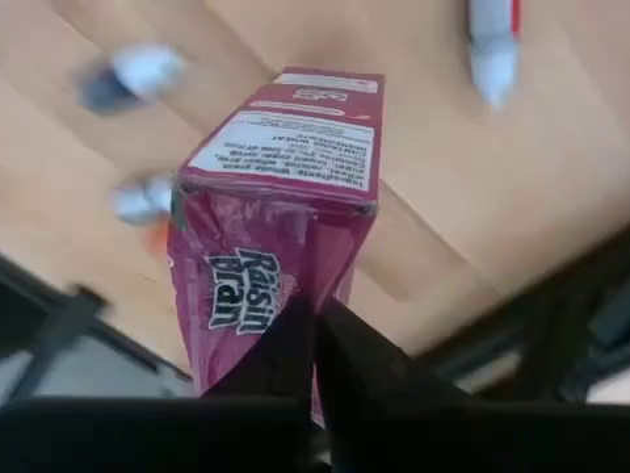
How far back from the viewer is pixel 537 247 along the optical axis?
0.238 m

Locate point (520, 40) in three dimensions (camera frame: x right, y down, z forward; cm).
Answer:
(8.6, -8.2, 18.6)

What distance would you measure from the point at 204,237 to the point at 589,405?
0.074 meters

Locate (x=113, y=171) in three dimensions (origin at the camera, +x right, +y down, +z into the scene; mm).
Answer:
(-107, -35, 218)

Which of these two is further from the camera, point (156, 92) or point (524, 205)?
point (524, 205)

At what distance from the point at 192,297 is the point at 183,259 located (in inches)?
0.43

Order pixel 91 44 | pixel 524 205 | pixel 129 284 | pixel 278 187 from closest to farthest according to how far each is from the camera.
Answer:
1. pixel 278 187
2. pixel 91 44
3. pixel 524 205
4. pixel 129 284

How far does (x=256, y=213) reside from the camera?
3.48 inches

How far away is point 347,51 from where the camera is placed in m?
0.188

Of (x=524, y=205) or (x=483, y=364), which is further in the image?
(x=483, y=364)

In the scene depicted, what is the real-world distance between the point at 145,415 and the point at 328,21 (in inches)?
7.22

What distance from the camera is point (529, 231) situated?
23.4 centimetres

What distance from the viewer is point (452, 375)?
26.8 centimetres

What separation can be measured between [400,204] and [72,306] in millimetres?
210

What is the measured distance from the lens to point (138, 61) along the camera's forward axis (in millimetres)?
177

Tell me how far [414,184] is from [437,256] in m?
0.047

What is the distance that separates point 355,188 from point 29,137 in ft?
0.665

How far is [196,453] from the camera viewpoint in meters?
0.034

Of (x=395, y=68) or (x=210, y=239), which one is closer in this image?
(x=210, y=239)

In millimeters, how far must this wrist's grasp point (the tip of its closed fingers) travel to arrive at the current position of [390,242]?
136

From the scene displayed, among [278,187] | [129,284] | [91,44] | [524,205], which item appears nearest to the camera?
[278,187]

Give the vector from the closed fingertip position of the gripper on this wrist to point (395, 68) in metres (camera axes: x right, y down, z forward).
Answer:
(0.034, -0.093, 0.082)

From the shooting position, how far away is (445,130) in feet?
0.676

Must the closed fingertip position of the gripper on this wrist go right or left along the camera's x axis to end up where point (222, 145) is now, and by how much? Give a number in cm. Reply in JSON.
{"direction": "left", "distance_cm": 2.1}

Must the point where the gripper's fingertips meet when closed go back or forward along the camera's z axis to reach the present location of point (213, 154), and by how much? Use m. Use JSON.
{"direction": "back", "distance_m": 0.021}

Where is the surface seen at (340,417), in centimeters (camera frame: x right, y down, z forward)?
(0.4, 3.2, 7.6)

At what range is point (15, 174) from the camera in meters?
0.219
